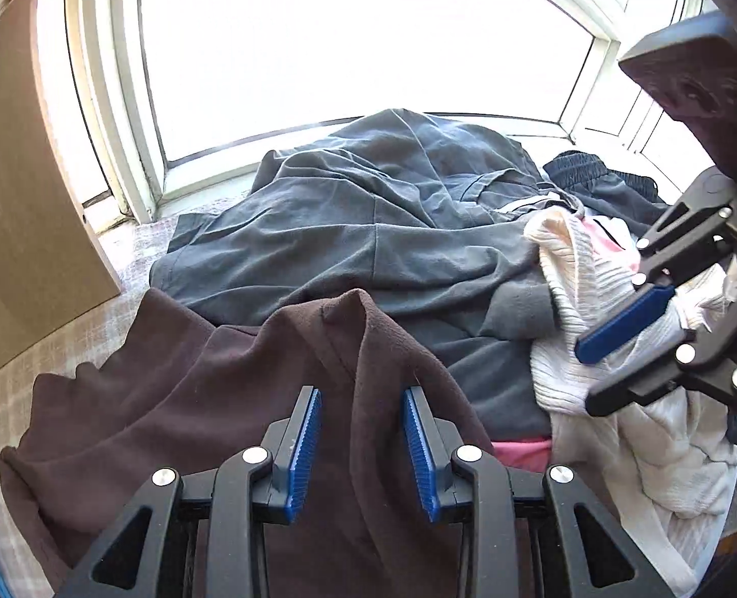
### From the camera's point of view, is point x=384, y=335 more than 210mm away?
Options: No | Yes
No

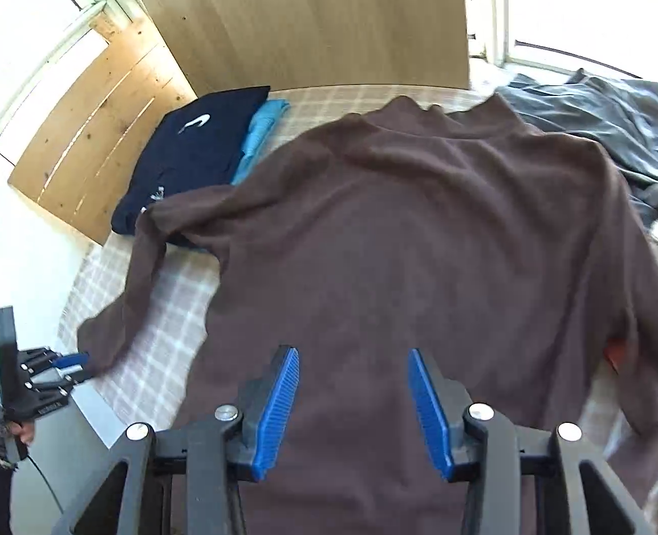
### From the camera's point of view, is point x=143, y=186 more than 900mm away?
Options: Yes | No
No

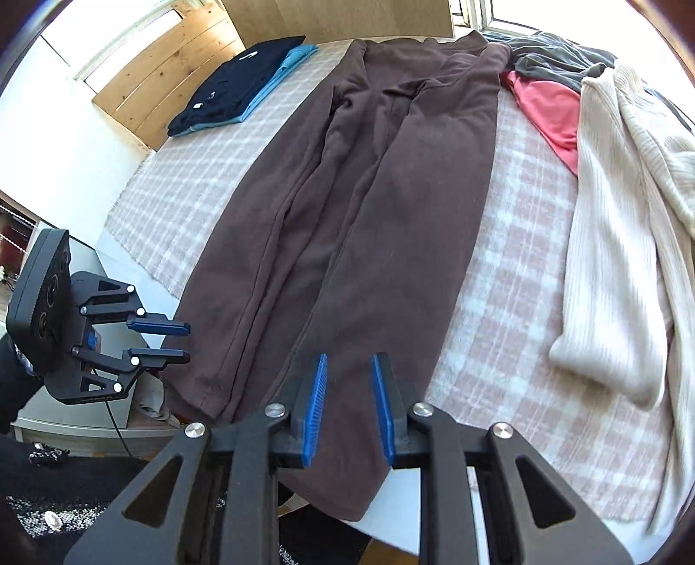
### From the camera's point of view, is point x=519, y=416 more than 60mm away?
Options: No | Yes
Yes

